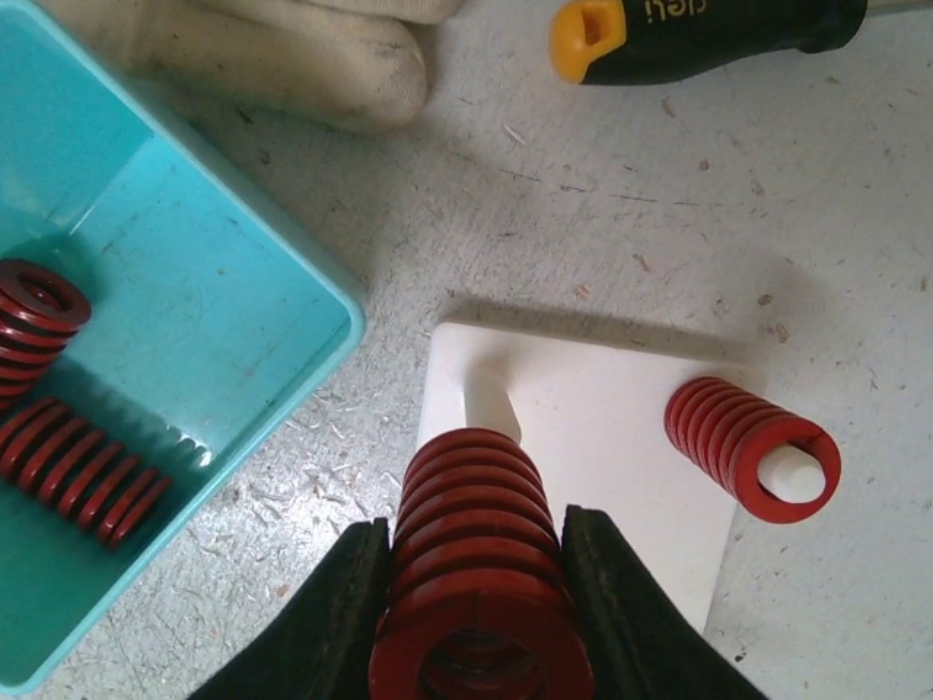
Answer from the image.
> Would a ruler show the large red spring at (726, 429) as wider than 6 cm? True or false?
False
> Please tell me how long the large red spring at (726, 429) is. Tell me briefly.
5.7 cm, roughly.
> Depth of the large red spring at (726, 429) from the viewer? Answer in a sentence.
I'd say 16.3 cm.
